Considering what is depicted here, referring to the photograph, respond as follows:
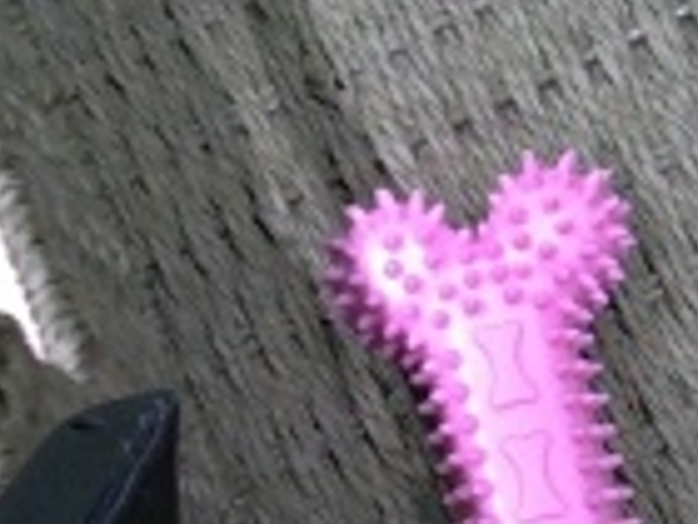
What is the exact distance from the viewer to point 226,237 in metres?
0.24

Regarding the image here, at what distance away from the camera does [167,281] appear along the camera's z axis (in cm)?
23.5

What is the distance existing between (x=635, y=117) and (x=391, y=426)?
0.08 metres

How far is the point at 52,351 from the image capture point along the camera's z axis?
0.16 metres

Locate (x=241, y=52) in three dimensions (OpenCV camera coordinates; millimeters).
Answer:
(-23, -45, 245)

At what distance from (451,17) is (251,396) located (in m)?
0.09

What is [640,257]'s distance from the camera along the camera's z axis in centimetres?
22.5

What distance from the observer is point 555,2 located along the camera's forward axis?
0.782 ft

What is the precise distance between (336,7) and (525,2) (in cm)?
4.1

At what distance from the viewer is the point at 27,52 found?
0.789 feet

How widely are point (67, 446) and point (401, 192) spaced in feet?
0.48

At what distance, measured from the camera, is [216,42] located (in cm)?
24.7

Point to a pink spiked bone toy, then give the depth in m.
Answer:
[540, 486], 0.186 m

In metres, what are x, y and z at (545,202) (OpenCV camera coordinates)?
(0.036, -0.010, 0.199)

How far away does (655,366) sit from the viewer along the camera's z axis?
21.7cm
